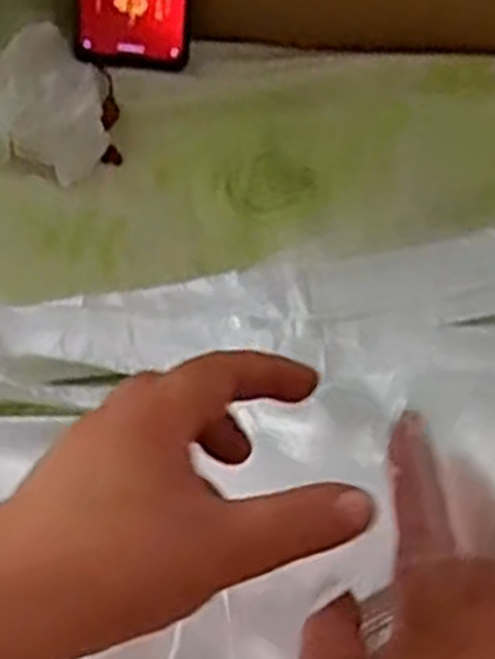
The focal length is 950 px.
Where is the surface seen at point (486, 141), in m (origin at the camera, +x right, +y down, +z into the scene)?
(0.146, -0.113, 0.630)

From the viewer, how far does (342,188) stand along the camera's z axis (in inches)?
23.42

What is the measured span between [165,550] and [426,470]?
4.35 inches

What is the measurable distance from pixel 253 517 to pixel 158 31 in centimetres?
44.3

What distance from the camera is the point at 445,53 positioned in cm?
68.5

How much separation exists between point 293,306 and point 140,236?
0.113 metres

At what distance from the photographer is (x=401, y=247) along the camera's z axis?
561mm

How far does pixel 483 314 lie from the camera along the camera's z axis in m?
0.534

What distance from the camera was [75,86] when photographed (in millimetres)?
634

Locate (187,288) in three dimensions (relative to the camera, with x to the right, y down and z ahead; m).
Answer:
(-0.034, -0.022, 0.529)

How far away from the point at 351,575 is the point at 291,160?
0.291 metres

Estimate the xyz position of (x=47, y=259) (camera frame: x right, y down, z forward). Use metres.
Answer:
(-0.118, -0.041, 0.561)

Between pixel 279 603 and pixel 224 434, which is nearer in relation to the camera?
pixel 224 434

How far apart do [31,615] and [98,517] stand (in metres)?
0.035

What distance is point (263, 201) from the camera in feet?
1.935

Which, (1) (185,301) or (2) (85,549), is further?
(1) (185,301)

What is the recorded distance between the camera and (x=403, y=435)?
13.67 inches

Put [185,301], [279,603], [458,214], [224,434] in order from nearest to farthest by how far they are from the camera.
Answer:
[224,434]
[279,603]
[185,301]
[458,214]

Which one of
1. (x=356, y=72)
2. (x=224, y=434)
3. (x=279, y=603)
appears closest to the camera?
(x=224, y=434)

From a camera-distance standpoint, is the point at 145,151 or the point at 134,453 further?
the point at 145,151

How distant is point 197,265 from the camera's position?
1.847 feet

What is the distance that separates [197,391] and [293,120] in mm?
350

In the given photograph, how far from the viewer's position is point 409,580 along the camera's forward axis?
336 millimetres
